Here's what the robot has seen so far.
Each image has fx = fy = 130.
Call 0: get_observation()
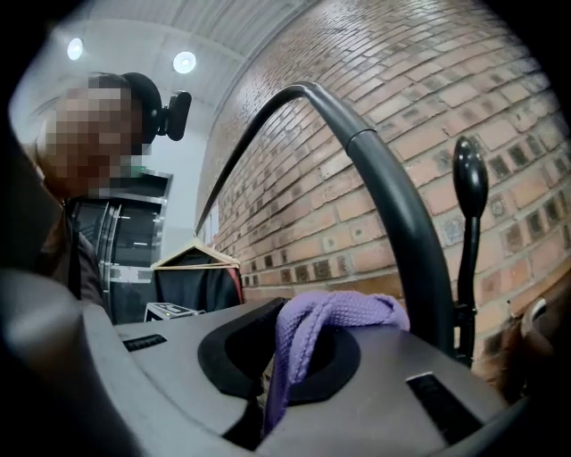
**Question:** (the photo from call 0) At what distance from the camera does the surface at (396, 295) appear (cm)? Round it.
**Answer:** 20 centimetres

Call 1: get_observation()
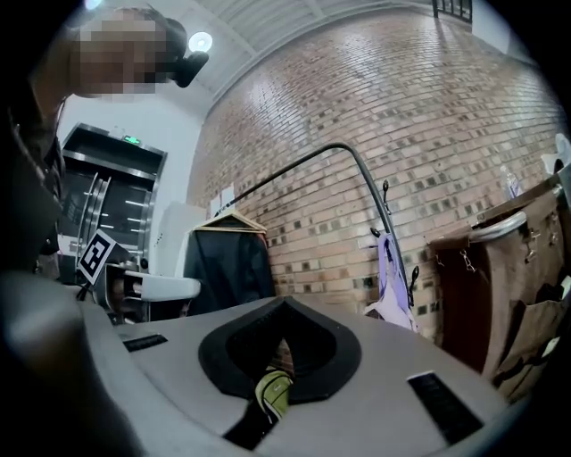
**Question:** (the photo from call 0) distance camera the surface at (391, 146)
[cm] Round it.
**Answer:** 23 centimetres

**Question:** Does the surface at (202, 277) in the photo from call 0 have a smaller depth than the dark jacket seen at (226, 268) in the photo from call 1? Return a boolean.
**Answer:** true

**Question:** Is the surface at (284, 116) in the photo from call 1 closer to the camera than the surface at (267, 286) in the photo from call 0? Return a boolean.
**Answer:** false

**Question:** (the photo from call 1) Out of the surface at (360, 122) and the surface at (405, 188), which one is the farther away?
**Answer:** the surface at (360, 122)

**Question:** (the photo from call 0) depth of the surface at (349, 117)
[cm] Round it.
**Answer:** 8 centimetres

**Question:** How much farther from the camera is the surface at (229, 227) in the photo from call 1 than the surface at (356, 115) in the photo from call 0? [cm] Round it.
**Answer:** 73 centimetres

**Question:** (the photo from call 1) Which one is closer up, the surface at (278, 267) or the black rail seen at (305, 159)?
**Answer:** the black rail seen at (305, 159)

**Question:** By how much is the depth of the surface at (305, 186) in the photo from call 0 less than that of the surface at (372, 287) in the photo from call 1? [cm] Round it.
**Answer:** 13 centimetres

